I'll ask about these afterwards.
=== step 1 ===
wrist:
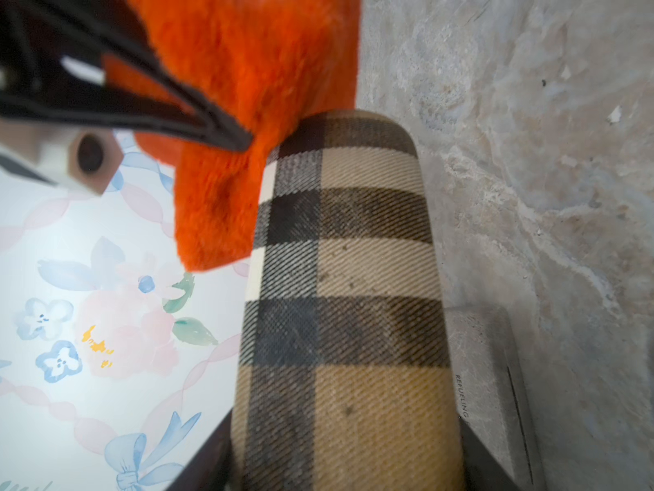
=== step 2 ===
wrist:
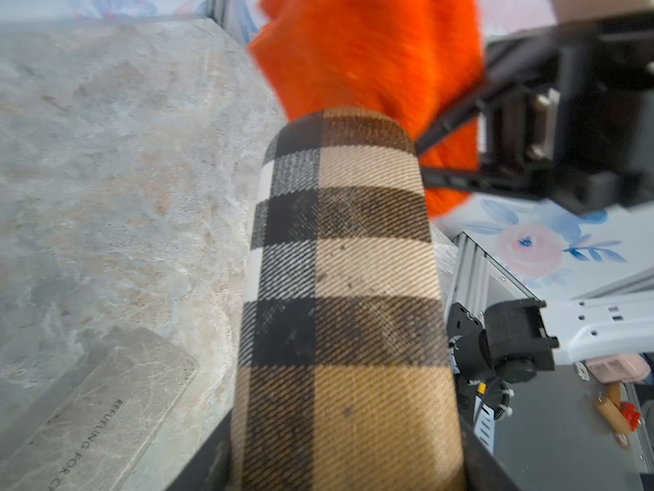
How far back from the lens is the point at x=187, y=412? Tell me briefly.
Close to 26.1 centimeters.

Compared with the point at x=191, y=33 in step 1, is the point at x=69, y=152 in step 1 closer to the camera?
No.

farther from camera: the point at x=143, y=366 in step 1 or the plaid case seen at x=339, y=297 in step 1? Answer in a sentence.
My answer is the point at x=143, y=366 in step 1.

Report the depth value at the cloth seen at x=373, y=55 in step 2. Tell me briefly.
11.0 centimeters or so.

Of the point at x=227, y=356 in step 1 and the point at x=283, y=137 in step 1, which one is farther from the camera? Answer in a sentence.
That's the point at x=227, y=356 in step 1.

